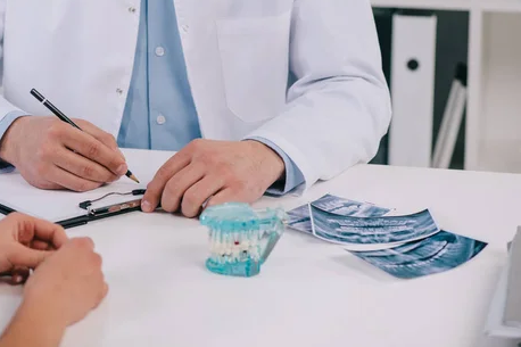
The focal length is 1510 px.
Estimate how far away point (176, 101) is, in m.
2.055
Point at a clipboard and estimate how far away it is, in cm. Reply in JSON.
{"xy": [42, 199], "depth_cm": 168.4}
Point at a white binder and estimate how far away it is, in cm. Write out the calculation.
Location: (412, 90)
Edge pixels: (410, 165), (414, 16)
Size in pixels = √((414 - 410)² + (165 - 16)²) = 149 px
Actual size ≈ 26.7 cm
Depth = focal length · actual size / size in pixels = 1510 · 26.7 / 149 = 270.6 cm
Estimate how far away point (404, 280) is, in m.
1.480
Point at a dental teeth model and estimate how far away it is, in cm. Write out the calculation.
Location: (240, 237)
Edge pixels: (206, 259), (282, 212)
Size in pixels = √((282 - 206)² + (259 - 212)²) = 89 px
Actual size ≈ 8.9 cm
Depth = focal length · actual size / size in pixels = 1510 · 8.9 / 89 = 151.0 cm
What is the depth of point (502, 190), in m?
1.718
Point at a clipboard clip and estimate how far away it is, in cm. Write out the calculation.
Location: (108, 195)
Edge pixels: (79, 206), (146, 190)
Size in pixels = √((146 - 79)² + (206 - 190)²) = 69 px
Actual size ≈ 7.5 cm
Depth = focal length · actual size / size in pixels = 1510 · 7.5 / 69 = 164.1 cm
